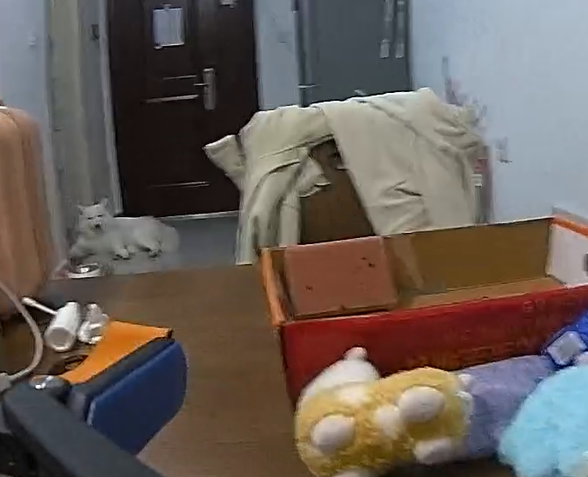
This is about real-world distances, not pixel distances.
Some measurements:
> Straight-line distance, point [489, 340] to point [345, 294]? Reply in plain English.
It's about 19.2 cm.
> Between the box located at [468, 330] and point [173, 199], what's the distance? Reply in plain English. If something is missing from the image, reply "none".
It comes to 459.4 cm.
